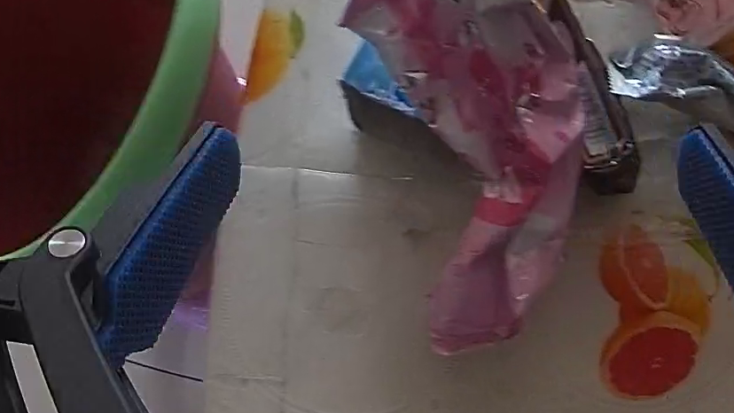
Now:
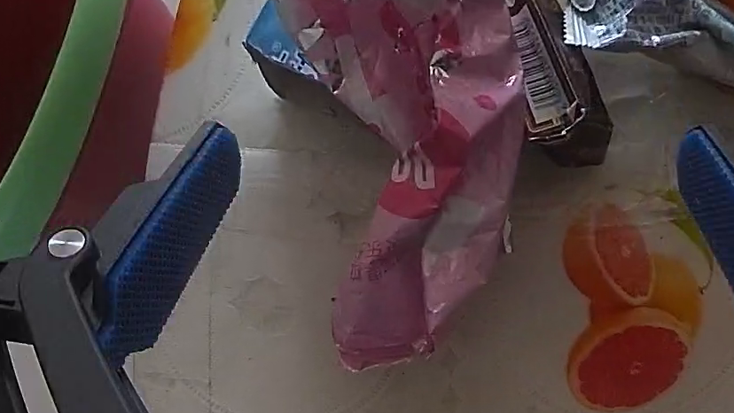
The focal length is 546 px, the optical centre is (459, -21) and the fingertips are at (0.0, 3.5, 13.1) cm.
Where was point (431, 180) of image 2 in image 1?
[519, 197]
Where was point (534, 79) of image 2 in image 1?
[590, 120]
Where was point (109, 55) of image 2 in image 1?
[200, 84]
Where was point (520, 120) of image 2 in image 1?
[579, 152]
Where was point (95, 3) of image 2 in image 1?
[187, 36]
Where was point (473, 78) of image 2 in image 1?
[550, 117]
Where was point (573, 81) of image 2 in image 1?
[621, 123]
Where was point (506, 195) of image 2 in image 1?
[568, 212]
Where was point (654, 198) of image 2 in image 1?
[672, 222]
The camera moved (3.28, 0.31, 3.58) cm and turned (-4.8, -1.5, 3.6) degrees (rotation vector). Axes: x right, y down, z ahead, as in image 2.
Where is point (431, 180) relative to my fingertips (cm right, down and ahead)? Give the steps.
In image 1: (519, 197)
Lens distortion: small
With the camera's turn undone = (519, 197) rotated by (4.8, 1.5, -3.6) degrees = (543, 142)
Disparity in x = 543 - 431 = 112 px
Pixels from centre = 543 - 459 = 84 px
Depth = (focal length × move right - pixels from centre × move ahead) / disparity = (546 × 3.28 - 84 × 3.58) / 112 = (1790.88 - 300.72) / 112 = 1490.16 / 112 = 13.3 cm
Right of the camera ≈ -0.7 cm
Down from the camera ≈ 5.1 cm
Offset = (right, down, depth) - fingertips = (-0.7, 5.1, 13.3) - (0.0, 3.5, 13.1) = (-0.7, 1.6, 0.2) cm
Between the fingers? maybe
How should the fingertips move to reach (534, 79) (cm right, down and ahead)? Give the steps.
In image 1: (590, 120)
Lens distortion: small
With the camera's turn undone = (590, 120) rotated by (4.8, 1.5, -3.6) degrees = (610, 64)
Disparity in x = 610 - 534 = 76 px
Pixels from centre = 610 - 459 = 151 px
Depth = (focal length × move right - pixels from centre × move ahead) / disparity = (546 × 3.28 - 151 × 3.58) / 76 = (1790.88 - 540.58) / 76 = 1250.3 / 76 = 16.5 cm
Right of the camera = (x - centre x) × depth / focal length = (534 - 459) × 16.5 / 546 = 2.3 cm
Down from the camera = (y - centre y) × depth / focal length = (79 - (-21)) × 16.5 / 546 = 3.0 cm
Offset = (right, down, depth) - fingertips = (2.3, 3.0, 16.5) - (0.0, 3.5, 13.1) = (2.3, -0.5, 3.4) cm
Between the fingers? no
